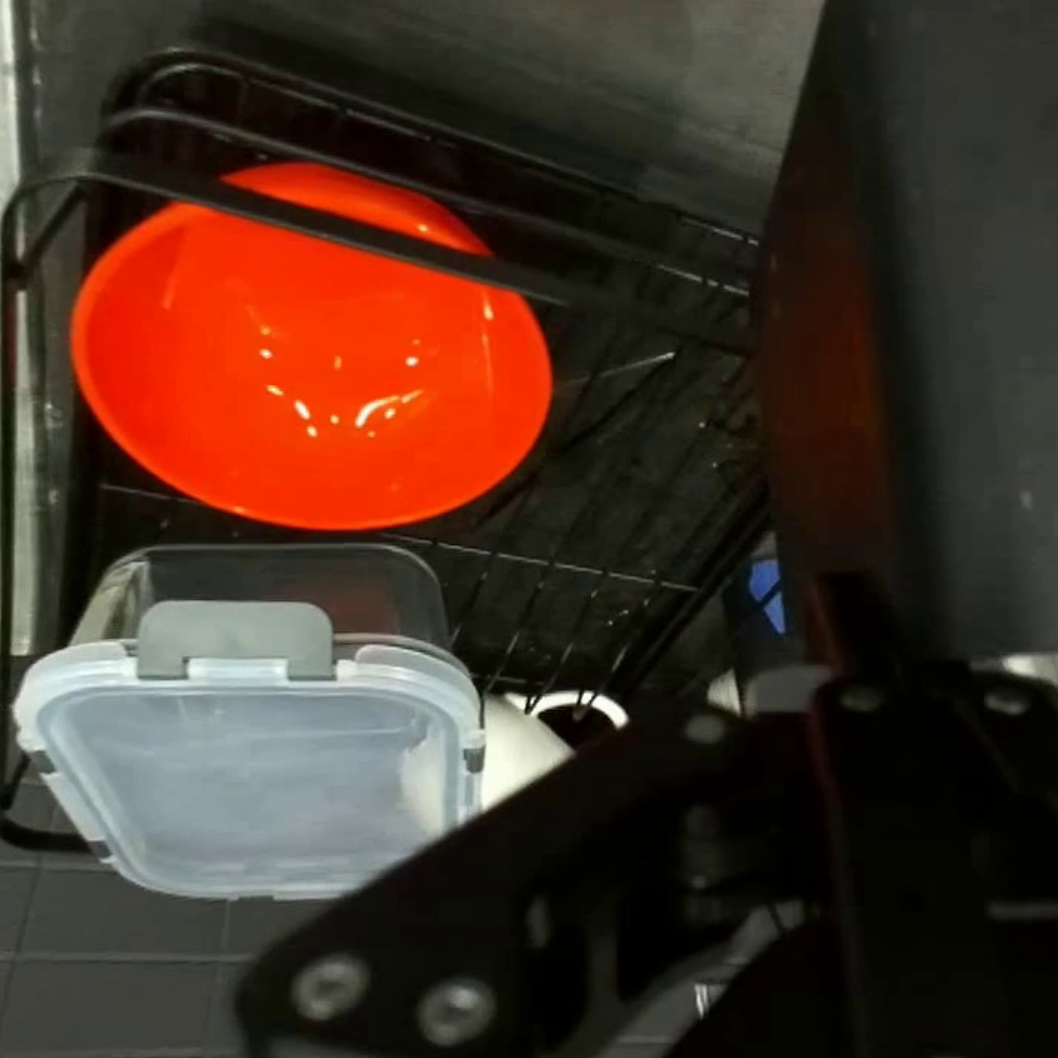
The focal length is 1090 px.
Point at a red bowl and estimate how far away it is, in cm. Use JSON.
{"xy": [310, 375], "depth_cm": 37.9}
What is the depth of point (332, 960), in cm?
8.5
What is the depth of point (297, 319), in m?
0.366
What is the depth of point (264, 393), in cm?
37.4
